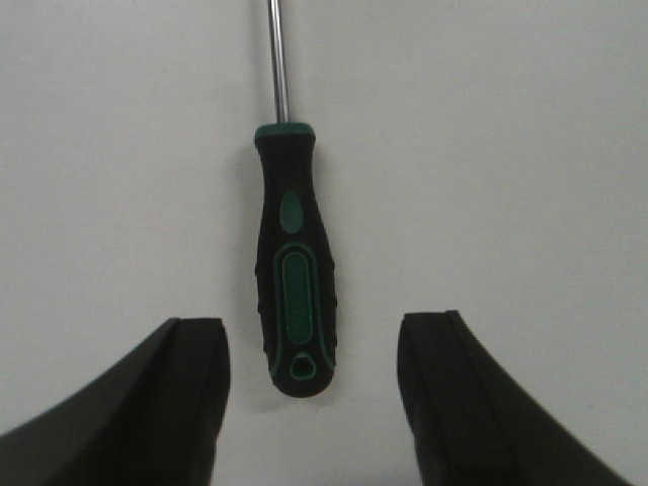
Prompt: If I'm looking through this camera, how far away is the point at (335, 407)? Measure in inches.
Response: Estimated at 9.1 inches.

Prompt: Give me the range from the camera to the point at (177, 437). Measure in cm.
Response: That's 7.6 centimetres.

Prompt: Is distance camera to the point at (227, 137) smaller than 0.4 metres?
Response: Yes.

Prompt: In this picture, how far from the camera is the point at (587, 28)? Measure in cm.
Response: I'd estimate 23.7 centimetres.

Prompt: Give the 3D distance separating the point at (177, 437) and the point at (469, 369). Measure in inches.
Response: Best guess: 2.0 inches.

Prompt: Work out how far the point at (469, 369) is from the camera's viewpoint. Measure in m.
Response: Depth: 0.088 metres.

